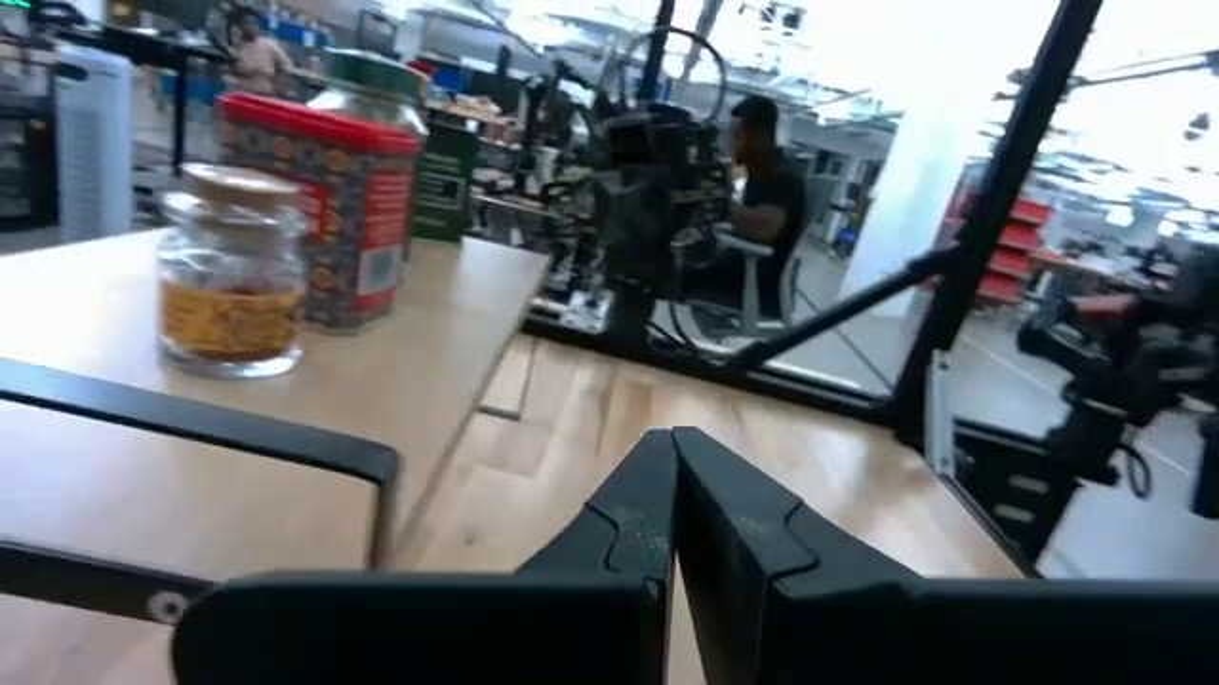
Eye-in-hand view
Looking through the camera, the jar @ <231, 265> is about 0.190 metres away.
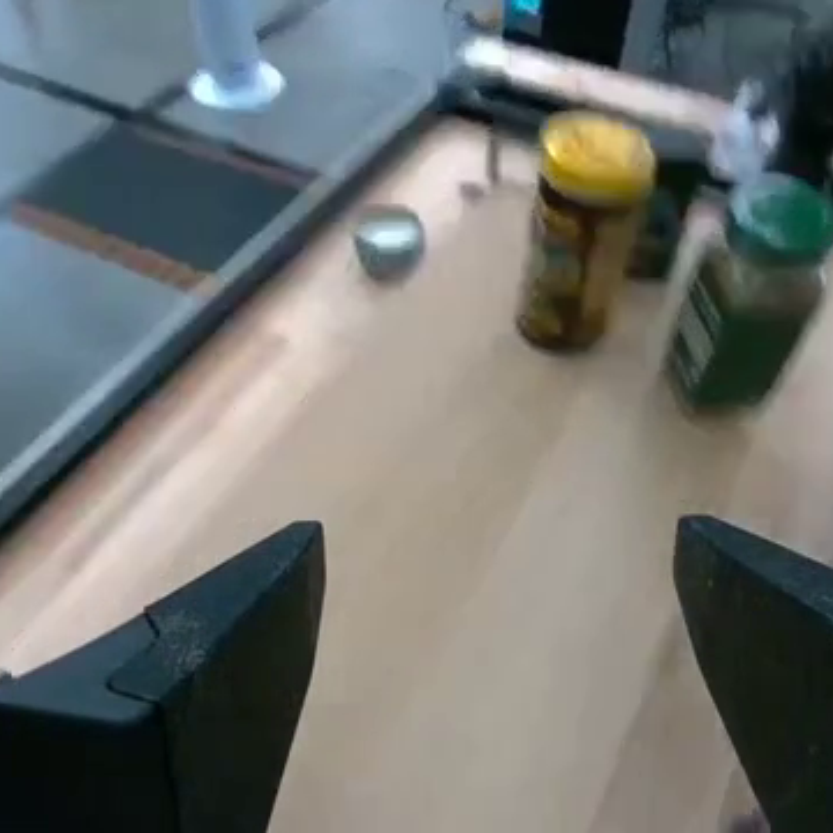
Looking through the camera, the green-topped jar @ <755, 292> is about 0.312 metres away.
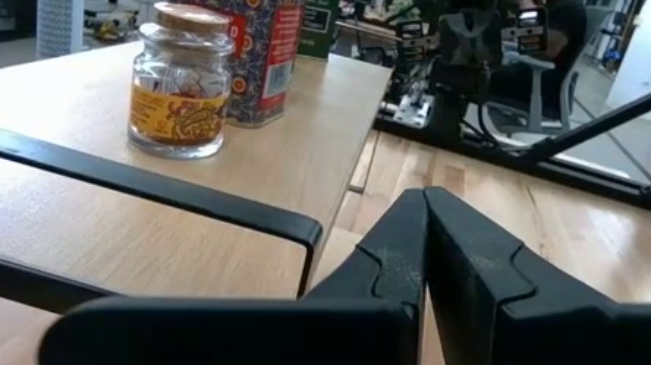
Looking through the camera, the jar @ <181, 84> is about 0.200 metres away.
